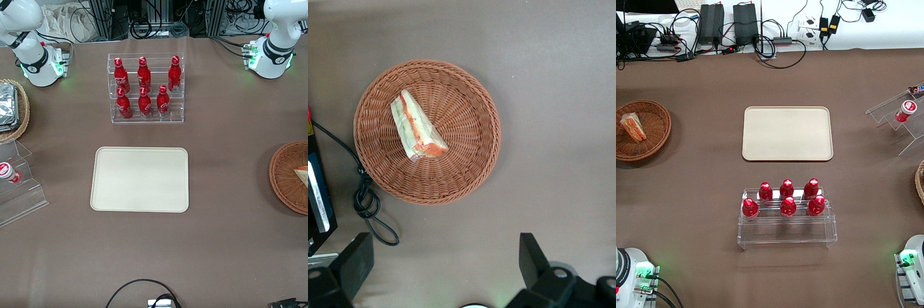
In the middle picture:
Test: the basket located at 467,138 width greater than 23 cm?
yep
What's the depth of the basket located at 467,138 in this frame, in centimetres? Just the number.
53.8
